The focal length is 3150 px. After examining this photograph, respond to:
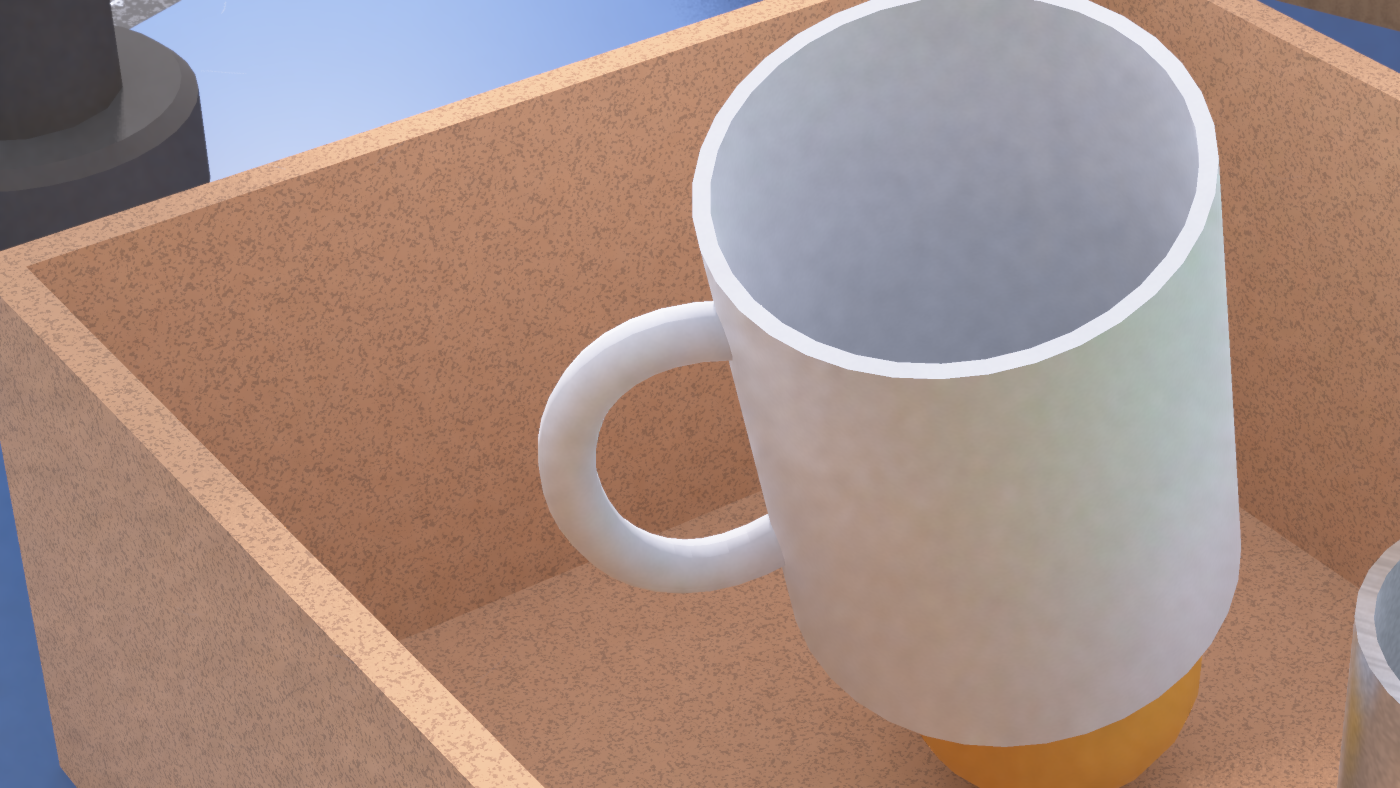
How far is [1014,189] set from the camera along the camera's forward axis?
569 mm

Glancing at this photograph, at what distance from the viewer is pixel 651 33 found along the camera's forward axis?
91.8 cm

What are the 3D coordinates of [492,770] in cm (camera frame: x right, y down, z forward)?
(-3.0, 5.4, 45.4)

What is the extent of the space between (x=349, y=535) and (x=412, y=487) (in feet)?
0.054

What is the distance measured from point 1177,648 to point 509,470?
0.168m

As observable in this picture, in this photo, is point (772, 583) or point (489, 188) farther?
point (772, 583)

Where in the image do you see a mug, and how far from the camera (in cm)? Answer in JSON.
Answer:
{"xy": [967, 480], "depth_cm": 50.3}

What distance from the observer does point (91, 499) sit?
564mm

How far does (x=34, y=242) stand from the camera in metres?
0.586

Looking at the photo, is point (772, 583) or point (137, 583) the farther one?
point (772, 583)

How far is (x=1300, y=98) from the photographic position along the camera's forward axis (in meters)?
0.640

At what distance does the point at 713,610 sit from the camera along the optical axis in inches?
26.70

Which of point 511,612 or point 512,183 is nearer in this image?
point 512,183

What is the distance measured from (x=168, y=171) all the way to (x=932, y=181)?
30.2cm

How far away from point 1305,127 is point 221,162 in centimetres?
33.5

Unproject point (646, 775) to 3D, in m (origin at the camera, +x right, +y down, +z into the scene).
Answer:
(-0.011, 0.077, 0.633)

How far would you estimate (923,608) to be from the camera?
53.5cm

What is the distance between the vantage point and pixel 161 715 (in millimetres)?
572
